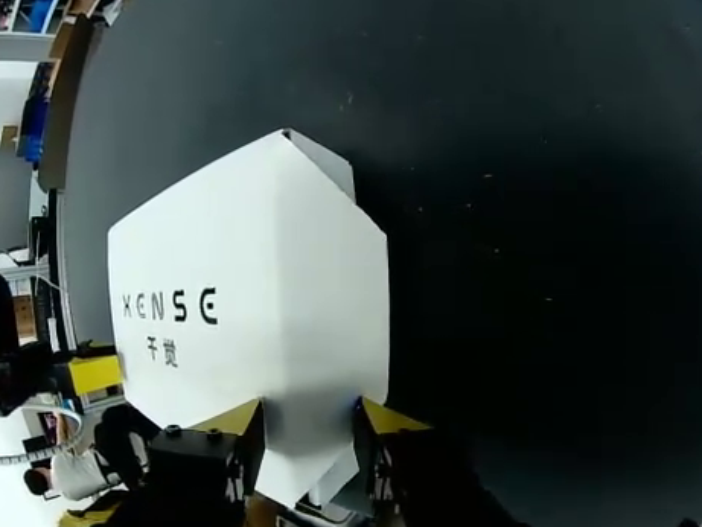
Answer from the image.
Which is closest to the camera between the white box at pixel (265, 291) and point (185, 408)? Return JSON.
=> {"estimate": "white box at pixel (265, 291)"}
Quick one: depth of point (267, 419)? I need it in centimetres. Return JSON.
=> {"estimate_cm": 10.5}
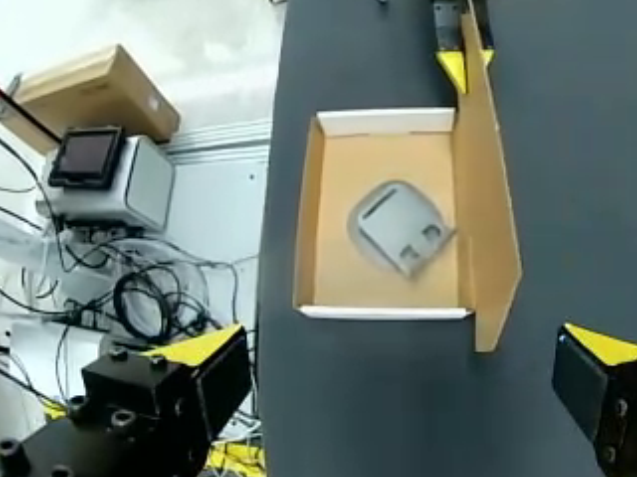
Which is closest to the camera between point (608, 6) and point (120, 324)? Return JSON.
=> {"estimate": "point (608, 6)"}
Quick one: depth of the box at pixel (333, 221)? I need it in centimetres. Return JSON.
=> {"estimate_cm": 41.7}
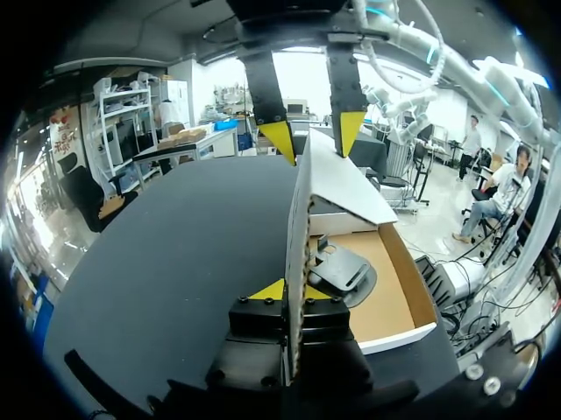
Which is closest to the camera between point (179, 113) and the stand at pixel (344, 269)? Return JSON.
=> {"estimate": "stand at pixel (344, 269)"}
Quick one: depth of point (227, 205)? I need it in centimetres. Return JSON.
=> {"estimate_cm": 39.6}
